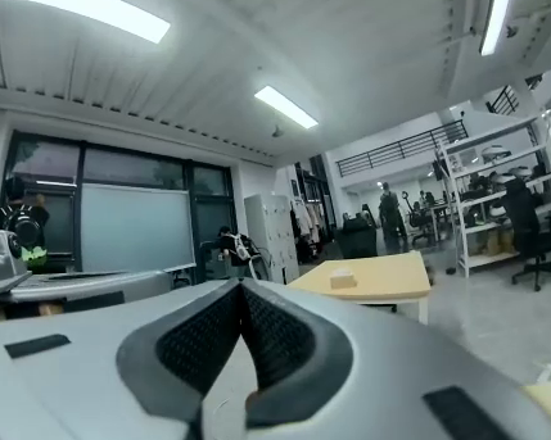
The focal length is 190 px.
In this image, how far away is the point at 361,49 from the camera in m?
1.498

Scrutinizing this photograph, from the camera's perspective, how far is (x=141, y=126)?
6.295 ft

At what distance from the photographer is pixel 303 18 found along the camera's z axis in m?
1.086

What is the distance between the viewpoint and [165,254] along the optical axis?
2.472 metres

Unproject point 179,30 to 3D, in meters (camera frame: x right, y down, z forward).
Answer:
(-0.703, -1.456, 0.939)

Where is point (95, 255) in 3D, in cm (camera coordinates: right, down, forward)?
(-203.2, 51.7, 170.7)

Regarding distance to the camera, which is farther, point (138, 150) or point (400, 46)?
point (138, 150)

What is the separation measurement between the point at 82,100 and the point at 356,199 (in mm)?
7649

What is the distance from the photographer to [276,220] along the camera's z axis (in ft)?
11.433

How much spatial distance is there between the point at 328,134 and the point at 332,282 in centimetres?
310.2

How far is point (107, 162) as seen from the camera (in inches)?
73.26

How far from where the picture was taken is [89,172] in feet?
5.497

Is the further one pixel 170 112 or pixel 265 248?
pixel 265 248

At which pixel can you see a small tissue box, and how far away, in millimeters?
[343,277], 1287 millimeters

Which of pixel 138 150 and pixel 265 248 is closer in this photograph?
pixel 138 150

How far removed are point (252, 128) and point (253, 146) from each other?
73.0 centimetres

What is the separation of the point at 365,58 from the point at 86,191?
11.788ft

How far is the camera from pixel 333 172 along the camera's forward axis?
6.553m
